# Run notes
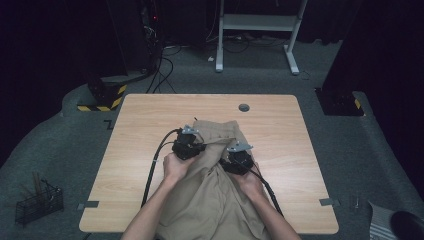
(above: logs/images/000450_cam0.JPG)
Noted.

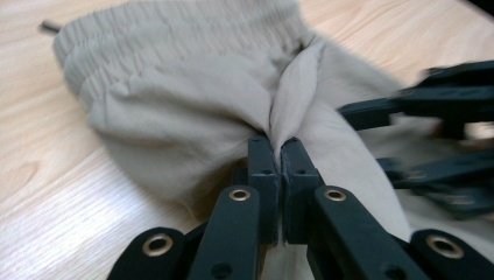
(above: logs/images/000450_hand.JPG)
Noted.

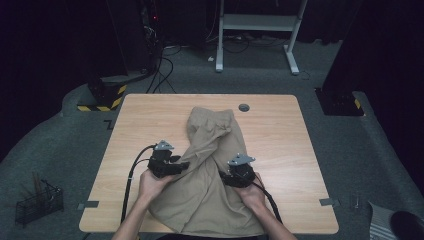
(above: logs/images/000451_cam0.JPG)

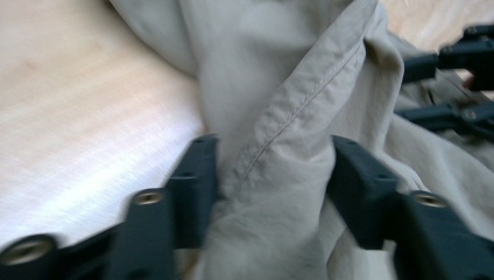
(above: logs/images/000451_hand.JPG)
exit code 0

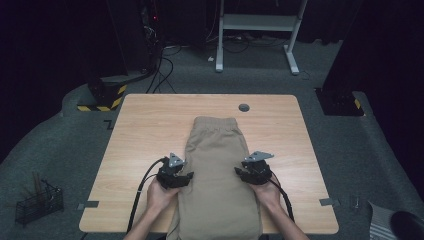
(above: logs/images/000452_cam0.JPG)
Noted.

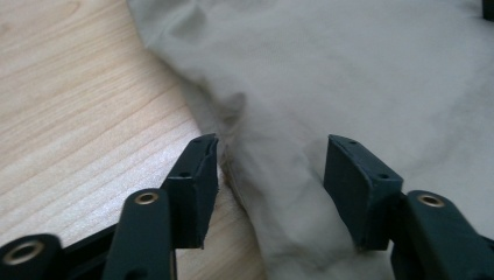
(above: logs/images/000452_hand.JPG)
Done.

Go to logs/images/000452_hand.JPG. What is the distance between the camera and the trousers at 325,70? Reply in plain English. From the lens, the trousers at 325,70 are about 13.3 centimeters away.
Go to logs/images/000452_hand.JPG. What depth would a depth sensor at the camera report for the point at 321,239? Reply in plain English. The image puts the point at 321,239 at a depth of 8.2 centimeters.
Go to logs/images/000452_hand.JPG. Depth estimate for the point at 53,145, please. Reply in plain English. Looking through the camera, the point at 53,145 is about 12.0 centimeters away.
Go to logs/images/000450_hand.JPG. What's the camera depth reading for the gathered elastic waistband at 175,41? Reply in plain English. The distance between the camera and the gathered elastic waistband at 175,41 comes out to 16.9 centimeters.
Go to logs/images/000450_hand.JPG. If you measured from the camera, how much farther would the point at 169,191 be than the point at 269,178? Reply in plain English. The point at 169,191 is more remote from the camera than the point at 269,178 by 5.3 centimeters.
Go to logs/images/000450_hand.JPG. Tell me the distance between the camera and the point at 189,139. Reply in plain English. From where the picture was taken, the point at 189,139 is about 11.7 centimeters away.
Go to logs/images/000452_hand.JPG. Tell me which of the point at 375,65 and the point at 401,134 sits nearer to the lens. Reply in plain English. In the comparison between the point at 375,65 and the point at 401,134, the closer to the camera is the point at 401,134.
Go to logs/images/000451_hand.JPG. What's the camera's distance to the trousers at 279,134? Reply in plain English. In camera coordinates, the trousers at 279,134 have a depth of 9.1 centimeters.
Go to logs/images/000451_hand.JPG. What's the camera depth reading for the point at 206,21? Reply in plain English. The point at 206,21 appears at a camera distance of 16.5 centimeters.
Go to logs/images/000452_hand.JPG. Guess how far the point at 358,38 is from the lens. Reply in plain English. Relative to the camera, the point at 358,38 sits at a depth of 14.9 centimeters.
